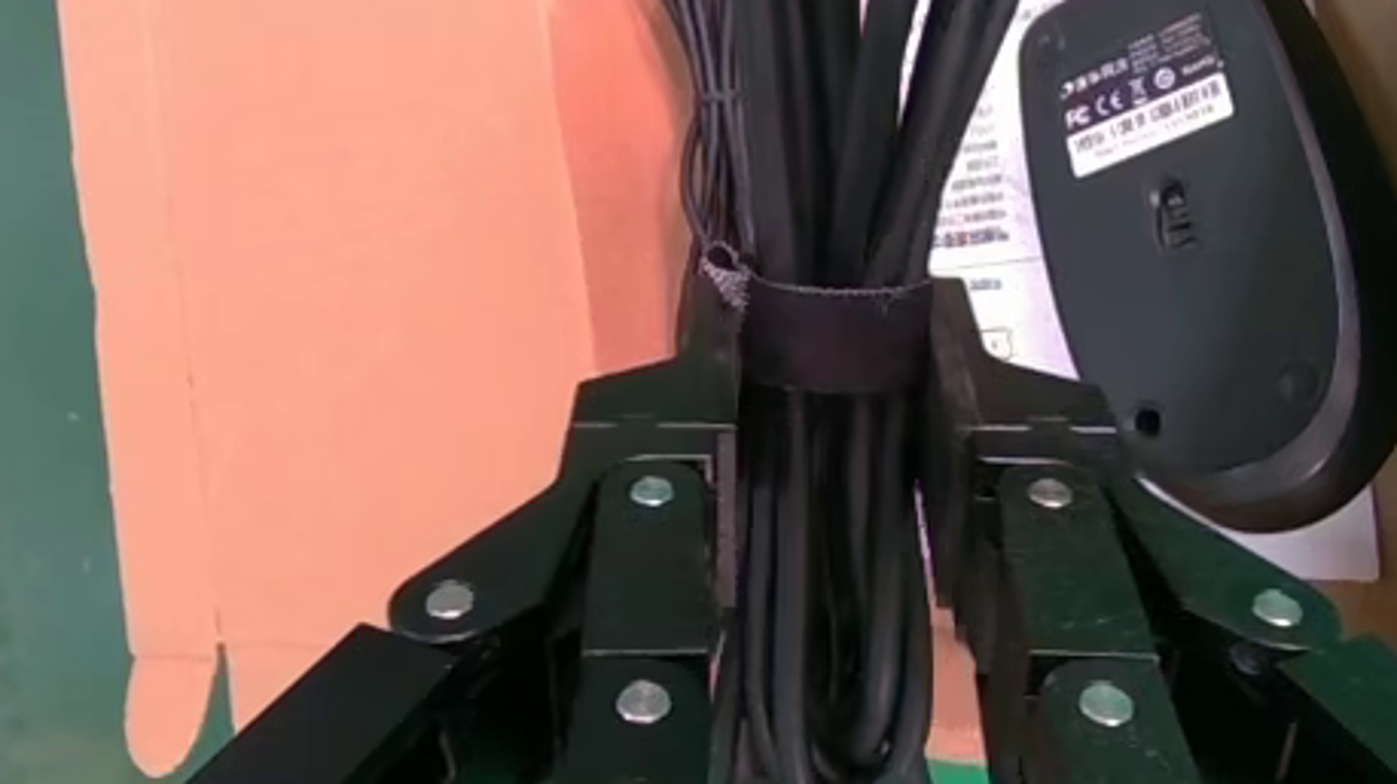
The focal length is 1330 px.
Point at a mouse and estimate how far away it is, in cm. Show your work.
Pixel: (1221, 227)
Endpoints: (1057, 310), (1387, 174)
Span in pixels = sqrt((1387 - 1057)^2 + (310 - 174)^2) = 357 px
Real span ≈ 6.1 cm
Distance from the camera = focal length * real span / span in pixels = 1330 * 6.1 / 357 = 22.7 cm
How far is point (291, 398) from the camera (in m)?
0.390
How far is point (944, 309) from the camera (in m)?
0.156
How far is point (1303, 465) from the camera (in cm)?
22.3
